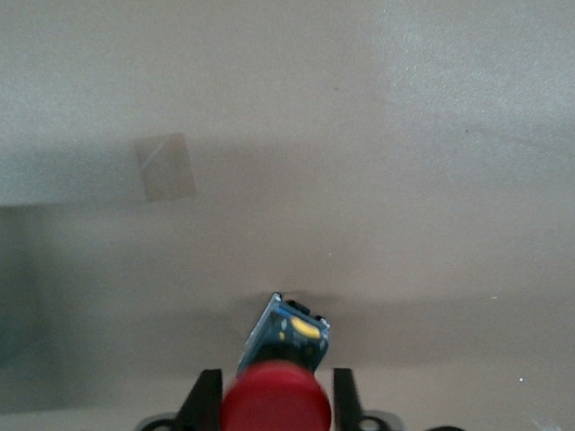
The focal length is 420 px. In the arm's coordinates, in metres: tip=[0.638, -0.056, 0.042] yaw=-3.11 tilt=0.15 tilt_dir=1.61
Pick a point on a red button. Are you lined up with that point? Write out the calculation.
Red button: at (275, 417)
Spot straight below the gripper: (277, 392)
Gap right in the image ≈ 0.000 m
Gap up in the image ≈ 0.006 m, after correcting for the viewing angle (in raw pixels, the point is below the landing spot)
Image right, in the arm's axes = (cos(yaw), sin(yaw)) = (cos(-3.11), sin(-3.11)) = (-1.000, -0.032)
Image up, in the arm's axes = (-sin(yaw), cos(yaw)) = (0.032, -1.000)
Move = gap right × image right + gap up × image up = 0.000 × (-1.000, -0.032) + 0.006 × (0.032, -1.000) = (0.000, -0.006) m
Target = tip + move = (0.638, -0.056) + (0.000, -0.006) = (0.638, -0.062) m
Length of the move = √(0.000² + (-0.006)²) = 0.006 m
Lined up (within 0.02 m)? 0.006 < 0.02, so yes
